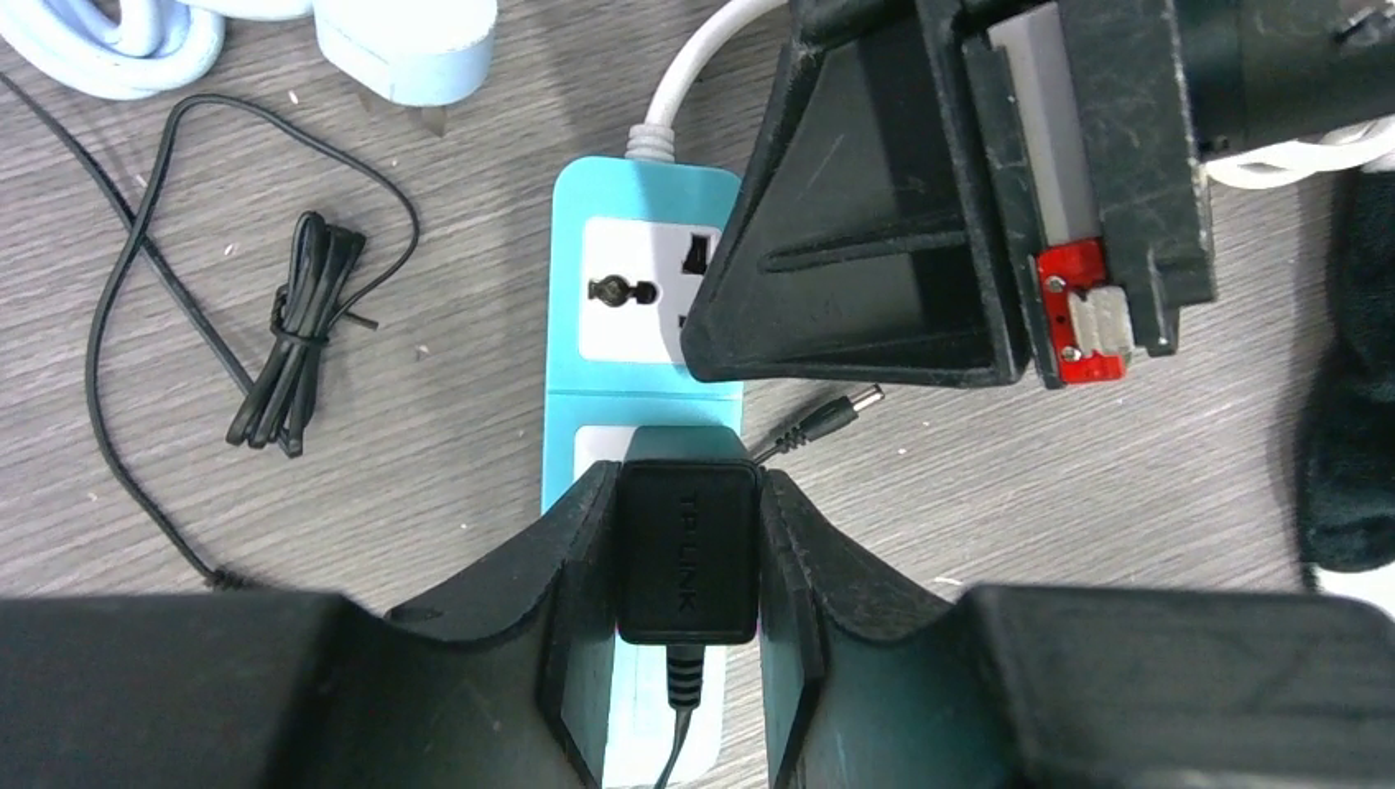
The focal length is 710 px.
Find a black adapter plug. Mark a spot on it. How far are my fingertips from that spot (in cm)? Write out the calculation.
Where the fingertips would meet: at (685, 484), depth: about 14.9 cm
Black adapter plug: at (688, 567), depth: about 12.8 cm
Ahead = object depth - fingertip depth = 12.8 - 14.9 = -2.1 cm
Right of the fingertips: about 0.1 cm
Down from the fingertips: about 1.3 cm
Straight-line distance = sqrt(ahead^2 + right^2 + down^2) = sqrt((-2.1)^2 + 0.1^2 + 1.3^2) = 2.5 cm
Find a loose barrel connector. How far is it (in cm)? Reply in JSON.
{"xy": [831, 419], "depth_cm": 21.7}
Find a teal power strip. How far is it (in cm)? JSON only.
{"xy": [634, 403], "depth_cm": 17.4}
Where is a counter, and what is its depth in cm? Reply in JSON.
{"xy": [1020, 493], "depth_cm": 23.9}
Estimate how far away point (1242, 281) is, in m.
0.236
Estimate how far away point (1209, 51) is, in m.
0.083
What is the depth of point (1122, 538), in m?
0.250
